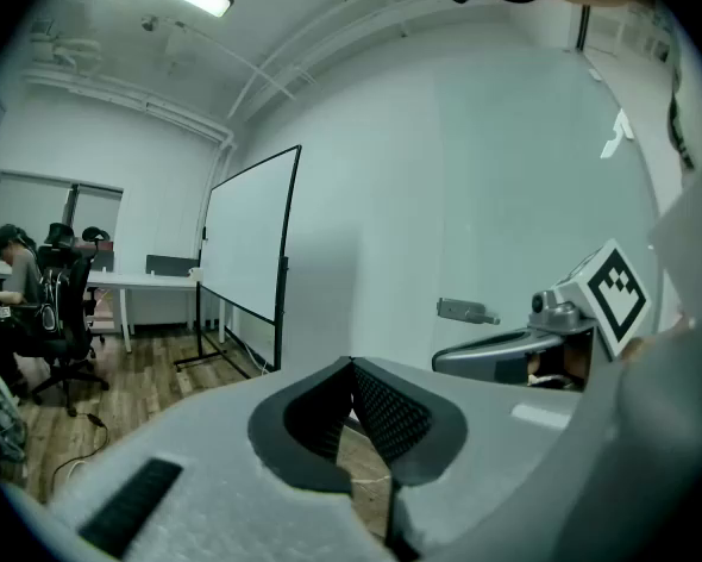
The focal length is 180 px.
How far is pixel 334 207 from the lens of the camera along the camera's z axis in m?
1.213

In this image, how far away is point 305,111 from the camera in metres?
1.531

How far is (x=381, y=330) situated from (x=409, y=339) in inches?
6.70

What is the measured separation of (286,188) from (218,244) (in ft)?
2.657

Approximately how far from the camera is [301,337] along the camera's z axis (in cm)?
136.1

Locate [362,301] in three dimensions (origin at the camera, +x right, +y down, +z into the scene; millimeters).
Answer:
(68, 126, 1077)

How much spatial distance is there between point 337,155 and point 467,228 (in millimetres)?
1103

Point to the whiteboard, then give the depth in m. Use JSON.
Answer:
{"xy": [250, 237], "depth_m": 0.926}

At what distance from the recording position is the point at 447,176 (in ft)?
2.639

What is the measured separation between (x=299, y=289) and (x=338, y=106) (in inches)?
68.51

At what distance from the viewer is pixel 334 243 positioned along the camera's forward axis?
1.199 metres

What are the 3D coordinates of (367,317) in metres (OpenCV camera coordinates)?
(0.095, 0.217, 1.058)

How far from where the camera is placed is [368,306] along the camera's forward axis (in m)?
1.054

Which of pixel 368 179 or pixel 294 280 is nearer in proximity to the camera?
pixel 368 179

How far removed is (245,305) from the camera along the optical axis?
3.083 ft

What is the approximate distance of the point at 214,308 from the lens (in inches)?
89.95

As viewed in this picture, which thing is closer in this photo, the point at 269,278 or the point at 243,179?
the point at 269,278

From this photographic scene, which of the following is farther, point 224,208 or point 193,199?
point 193,199
